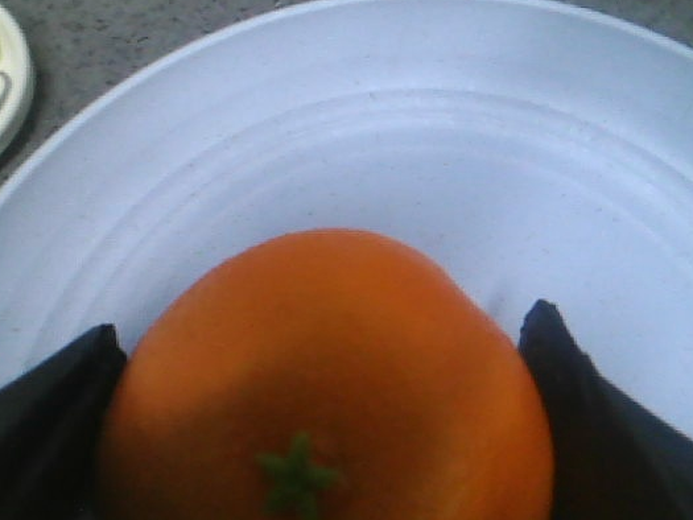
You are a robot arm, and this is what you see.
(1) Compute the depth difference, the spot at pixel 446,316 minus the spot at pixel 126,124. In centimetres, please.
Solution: -6.3 cm
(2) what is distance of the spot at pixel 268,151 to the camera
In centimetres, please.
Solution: 17.1 cm
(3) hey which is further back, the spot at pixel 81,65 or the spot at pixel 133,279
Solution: The spot at pixel 81,65
